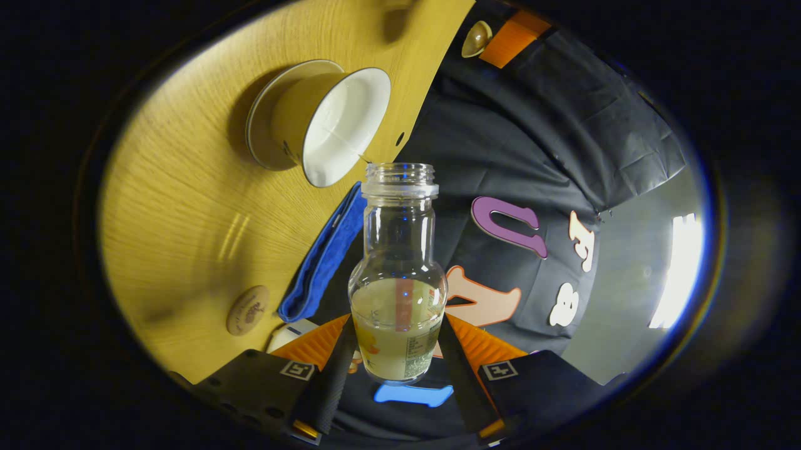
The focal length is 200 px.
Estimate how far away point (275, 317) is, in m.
0.289
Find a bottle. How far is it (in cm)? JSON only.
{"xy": [398, 283], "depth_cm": 9.0}
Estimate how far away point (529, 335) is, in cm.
56.6
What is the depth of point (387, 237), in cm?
9.1
